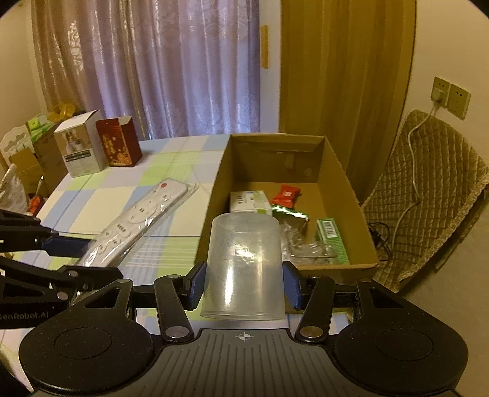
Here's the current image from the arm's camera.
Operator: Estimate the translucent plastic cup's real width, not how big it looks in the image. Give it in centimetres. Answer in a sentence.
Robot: The translucent plastic cup has a width of 4.4 cm.
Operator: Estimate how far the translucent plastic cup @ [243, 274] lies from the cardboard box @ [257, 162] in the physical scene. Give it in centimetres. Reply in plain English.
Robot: Straight-line distance, the cardboard box @ [257, 162] to the translucent plastic cup @ [243, 274]: 41.9 cm.
